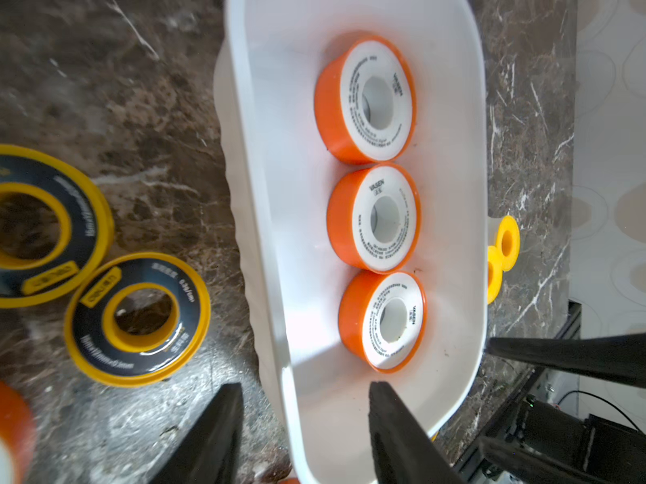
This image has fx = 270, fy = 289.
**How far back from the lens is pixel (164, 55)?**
I'd say 12.7cm.

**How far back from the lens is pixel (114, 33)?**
I'd say 11.5cm.

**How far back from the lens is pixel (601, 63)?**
I'd say 50.8cm.

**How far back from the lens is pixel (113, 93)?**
I'd say 11.6cm.

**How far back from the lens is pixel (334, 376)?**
I'd say 20.5cm.

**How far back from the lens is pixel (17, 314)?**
I'd say 10.3cm.

